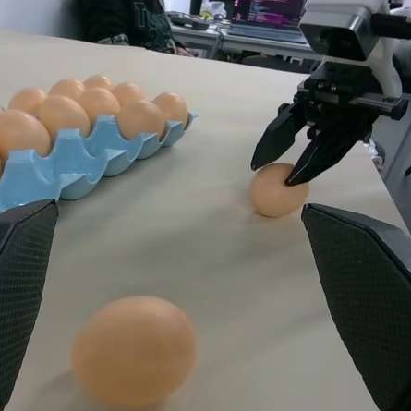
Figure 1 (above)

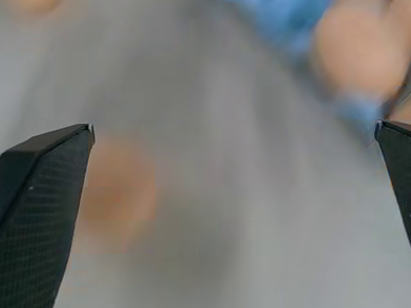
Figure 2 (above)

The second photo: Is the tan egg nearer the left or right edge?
Right
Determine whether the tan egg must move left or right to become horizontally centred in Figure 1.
Right
